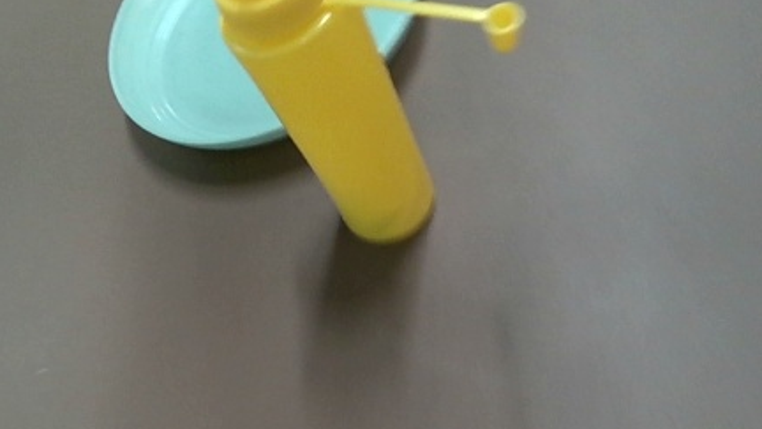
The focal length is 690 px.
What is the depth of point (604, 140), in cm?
31.4
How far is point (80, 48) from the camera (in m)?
0.474
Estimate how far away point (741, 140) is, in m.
0.293
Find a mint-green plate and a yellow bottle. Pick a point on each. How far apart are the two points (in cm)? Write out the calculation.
Mint-green plate: pixel (177, 80), depth ~ 41.5 cm
Yellow bottle: pixel (307, 48), depth ~ 21.3 cm
Offset across the image ~ 10.2 cm
Depth offset = 41.5 - 21.3 = 20.2 cm
Total distance = sqrt(offset across the image**2 + depth offset**2) = sqrt(10.2**2 + 20.2**2) = 22.6 cm
